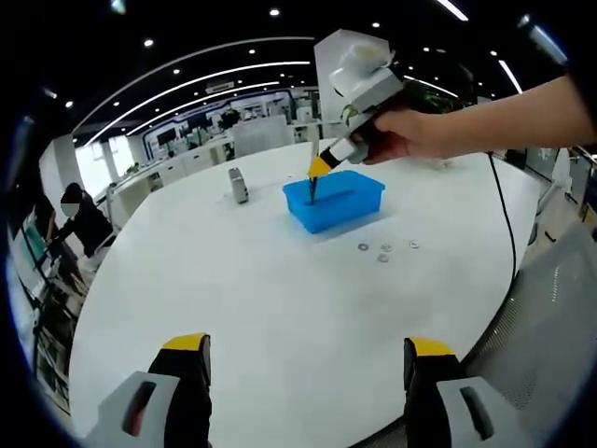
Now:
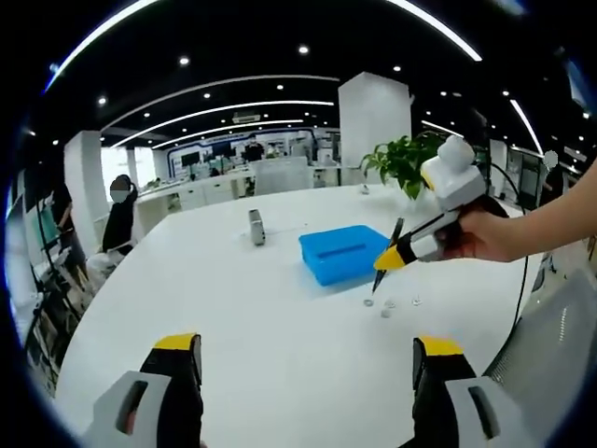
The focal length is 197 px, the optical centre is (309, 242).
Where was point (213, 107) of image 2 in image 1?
[184, 82]
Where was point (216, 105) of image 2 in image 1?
[187, 79]
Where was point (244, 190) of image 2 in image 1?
[225, 157]
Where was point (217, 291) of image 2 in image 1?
[203, 256]
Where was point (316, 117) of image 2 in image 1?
[293, 77]
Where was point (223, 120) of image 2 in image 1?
[196, 93]
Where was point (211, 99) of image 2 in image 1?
[181, 74]
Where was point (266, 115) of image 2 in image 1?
[240, 81]
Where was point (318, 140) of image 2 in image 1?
[296, 100]
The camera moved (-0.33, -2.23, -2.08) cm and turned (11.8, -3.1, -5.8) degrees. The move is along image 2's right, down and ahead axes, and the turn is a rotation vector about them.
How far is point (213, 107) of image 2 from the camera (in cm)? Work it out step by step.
In image 1: (184, 82)
Lens distortion: too large to triangulate
Depth ≈ 333.7 cm
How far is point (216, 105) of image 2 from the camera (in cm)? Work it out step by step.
In image 1: (187, 79)
Lens distortion: too large to triangulate
Depth ≈ 335.1 cm
